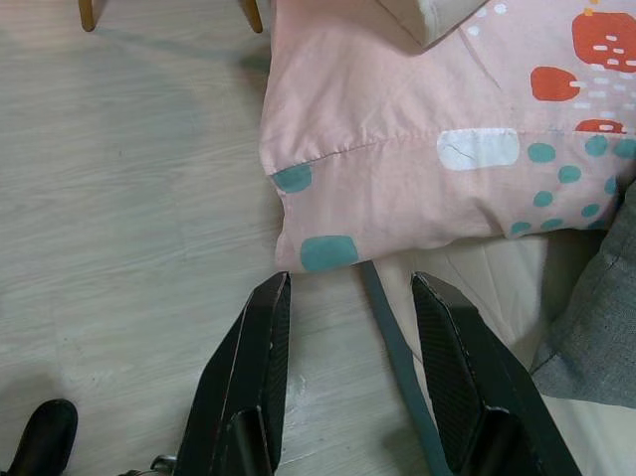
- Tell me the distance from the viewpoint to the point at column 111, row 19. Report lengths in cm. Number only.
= 88.0
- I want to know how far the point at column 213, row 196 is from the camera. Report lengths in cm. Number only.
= 77.8
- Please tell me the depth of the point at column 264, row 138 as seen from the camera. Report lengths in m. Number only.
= 0.279
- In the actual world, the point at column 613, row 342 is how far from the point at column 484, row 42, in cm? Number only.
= 19.0
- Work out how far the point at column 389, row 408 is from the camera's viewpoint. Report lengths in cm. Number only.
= 68.7
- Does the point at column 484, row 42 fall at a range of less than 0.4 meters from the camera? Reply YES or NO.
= YES
